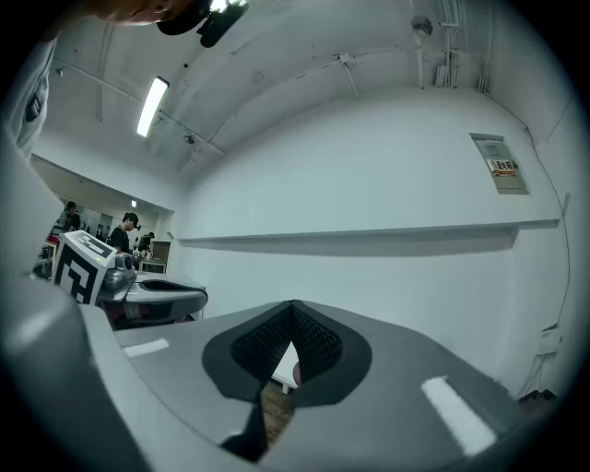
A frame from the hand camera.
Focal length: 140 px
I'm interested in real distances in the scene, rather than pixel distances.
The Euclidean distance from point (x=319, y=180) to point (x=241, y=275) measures 126.7cm.
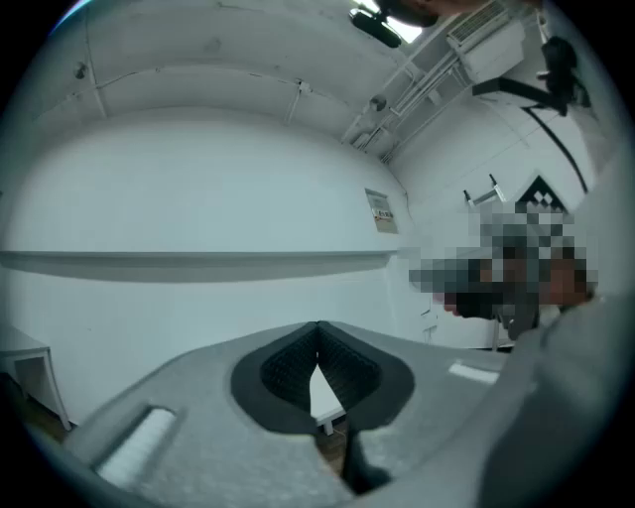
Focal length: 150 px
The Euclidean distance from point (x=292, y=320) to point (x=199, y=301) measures 60.8cm.
